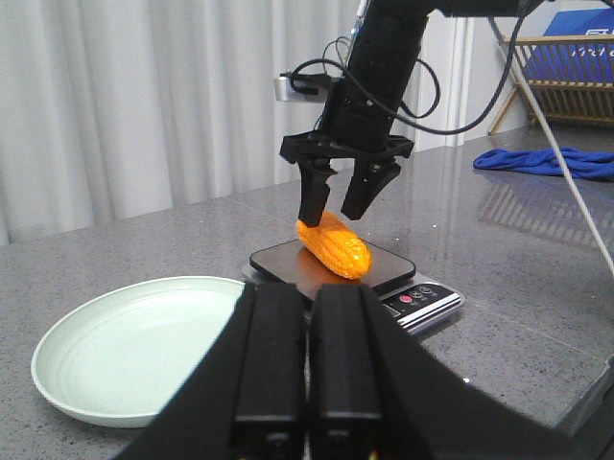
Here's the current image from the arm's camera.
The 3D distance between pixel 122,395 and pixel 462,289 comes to 339 mm.
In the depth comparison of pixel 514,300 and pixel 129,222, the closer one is pixel 514,300.
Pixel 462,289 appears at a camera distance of 498 mm.
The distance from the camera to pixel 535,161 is 957 mm.
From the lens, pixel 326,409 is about 75 mm away.
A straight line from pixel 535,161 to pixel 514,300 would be 573 mm long.
